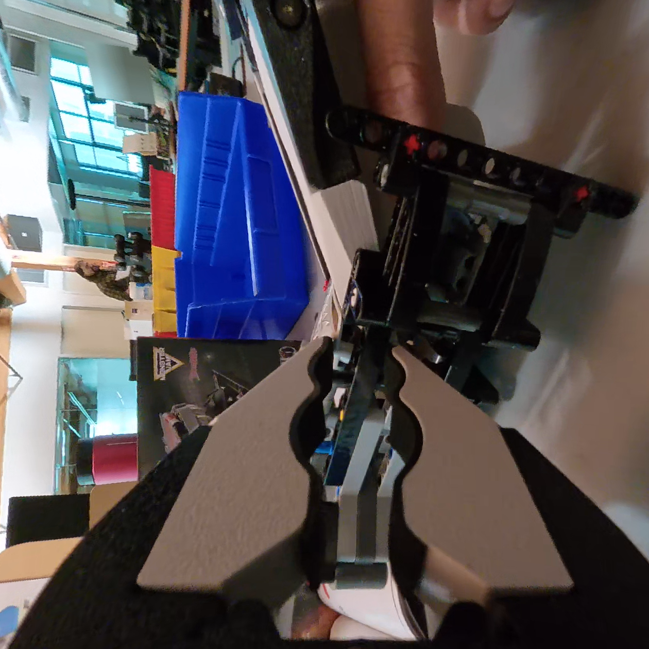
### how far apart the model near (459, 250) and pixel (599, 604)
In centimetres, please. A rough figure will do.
10 cm

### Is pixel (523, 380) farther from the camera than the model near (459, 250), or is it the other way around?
pixel (523, 380)

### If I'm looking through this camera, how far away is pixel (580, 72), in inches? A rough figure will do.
6 in

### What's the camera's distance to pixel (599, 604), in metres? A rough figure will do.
0.05 m

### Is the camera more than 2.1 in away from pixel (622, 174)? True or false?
true

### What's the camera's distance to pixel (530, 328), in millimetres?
118 mm

